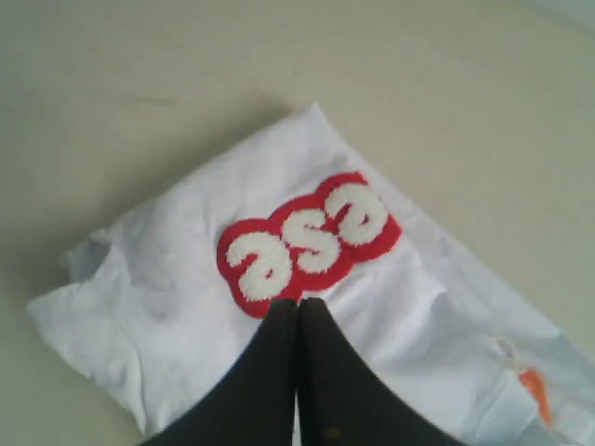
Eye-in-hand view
Where along the depth axis is the orange neck tag at <533, 384>, counting from the camera?
(A) 28.1 cm (B) 17.5 cm (C) 10.9 cm
(A) 28.1 cm
How far away from the viewer does pixel <51, 59> sit?
(A) 103.7 cm (B) 48.1 cm (C) 22.3 cm (D) 223.3 cm
(B) 48.1 cm
distance from camera to pixel <467, 62>?
(A) 5.8 cm (B) 42.1 cm (C) 11.3 cm (D) 21.8 cm
(B) 42.1 cm
